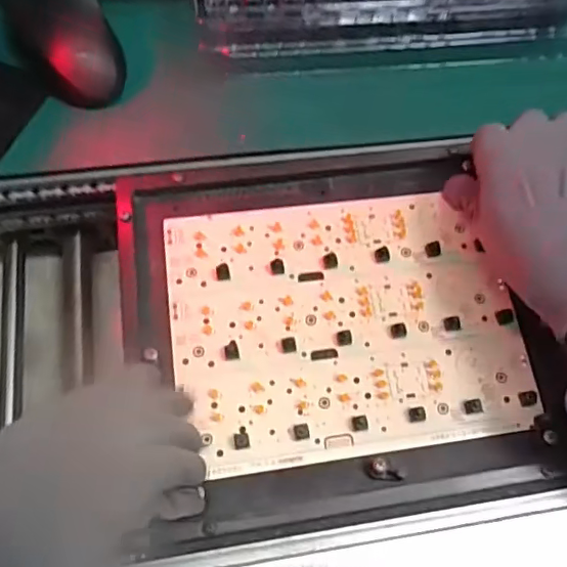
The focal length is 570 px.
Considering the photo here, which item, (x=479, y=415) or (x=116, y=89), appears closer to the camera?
(x=479, y=415)

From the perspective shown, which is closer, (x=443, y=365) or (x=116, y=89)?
(x=443, y=365)

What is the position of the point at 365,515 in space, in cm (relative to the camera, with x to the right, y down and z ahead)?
(4.6, 13.0, 30.9)

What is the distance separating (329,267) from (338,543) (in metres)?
0.167

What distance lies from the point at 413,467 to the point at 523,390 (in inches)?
3.31

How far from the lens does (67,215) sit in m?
0.423

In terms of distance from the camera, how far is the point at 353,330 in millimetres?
356

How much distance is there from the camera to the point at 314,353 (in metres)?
0.349

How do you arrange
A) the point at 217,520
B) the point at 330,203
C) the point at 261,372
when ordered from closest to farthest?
the point at 217,520 → the point at 261,372 → the point at 330,203

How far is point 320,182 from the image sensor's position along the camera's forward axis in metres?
0.400

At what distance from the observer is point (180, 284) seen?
36.6 cm

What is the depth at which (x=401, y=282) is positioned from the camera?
368 millimetres

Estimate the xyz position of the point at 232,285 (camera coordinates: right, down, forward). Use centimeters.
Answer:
(-3.2, 0.1, 36.7)

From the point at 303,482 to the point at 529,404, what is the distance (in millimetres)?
144

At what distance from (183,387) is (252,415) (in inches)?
1.74

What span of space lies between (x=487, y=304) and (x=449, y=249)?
4.5cm

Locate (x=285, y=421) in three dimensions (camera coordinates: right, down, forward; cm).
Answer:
(0.1, 8.1, 33.2)

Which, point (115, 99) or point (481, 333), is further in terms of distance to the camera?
point (115, 99)

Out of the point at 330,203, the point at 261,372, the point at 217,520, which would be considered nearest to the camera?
the point at 217,520

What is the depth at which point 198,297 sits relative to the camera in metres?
0.363

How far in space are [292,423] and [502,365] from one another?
0.135 m

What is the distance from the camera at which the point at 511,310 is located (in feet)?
1.153

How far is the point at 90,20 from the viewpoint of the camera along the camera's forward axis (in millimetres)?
406
